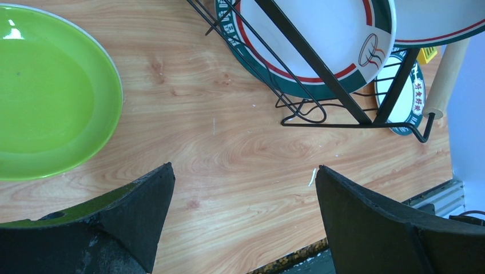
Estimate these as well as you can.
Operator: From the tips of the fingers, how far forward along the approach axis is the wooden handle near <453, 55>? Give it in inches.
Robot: 6.0 inches
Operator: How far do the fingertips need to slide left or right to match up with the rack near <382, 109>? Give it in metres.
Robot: 0.151 metres to the right
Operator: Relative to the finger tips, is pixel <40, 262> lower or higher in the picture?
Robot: Lower
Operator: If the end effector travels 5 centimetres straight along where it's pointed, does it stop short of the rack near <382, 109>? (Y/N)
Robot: Y
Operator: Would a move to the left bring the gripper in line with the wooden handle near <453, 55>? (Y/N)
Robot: N
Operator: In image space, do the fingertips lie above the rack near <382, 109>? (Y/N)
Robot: N
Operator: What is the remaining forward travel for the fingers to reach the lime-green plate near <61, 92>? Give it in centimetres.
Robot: 10.5 centimetres
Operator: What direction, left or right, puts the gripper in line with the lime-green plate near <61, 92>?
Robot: Left
